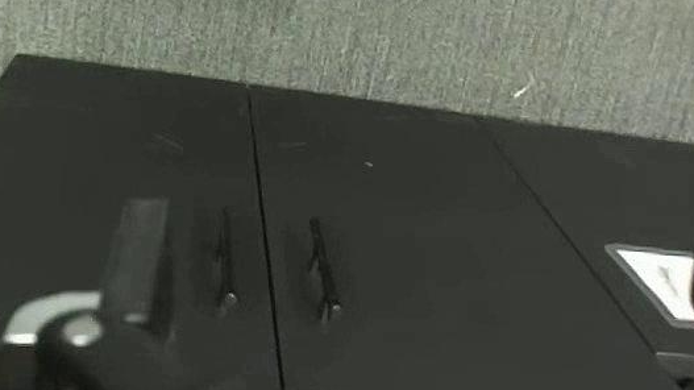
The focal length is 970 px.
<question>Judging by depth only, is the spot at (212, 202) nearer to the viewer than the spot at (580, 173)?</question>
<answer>Yes</answer>
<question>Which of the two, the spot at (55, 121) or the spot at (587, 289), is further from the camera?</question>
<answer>The spot at (55, 121) sits farther back.</answer>
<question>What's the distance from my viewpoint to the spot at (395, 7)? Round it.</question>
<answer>The depth is 1.4 m.</answer>
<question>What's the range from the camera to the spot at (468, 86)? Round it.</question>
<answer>It's 1.5 m away.</answer>
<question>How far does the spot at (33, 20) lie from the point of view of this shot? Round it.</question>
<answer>About 1.3 m from the camera.</answer>
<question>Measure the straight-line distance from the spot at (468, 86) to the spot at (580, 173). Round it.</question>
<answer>The distance is about 0.3 m.</answer>
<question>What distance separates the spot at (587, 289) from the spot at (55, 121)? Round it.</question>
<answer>Straight line: 0.6 m.</answer>
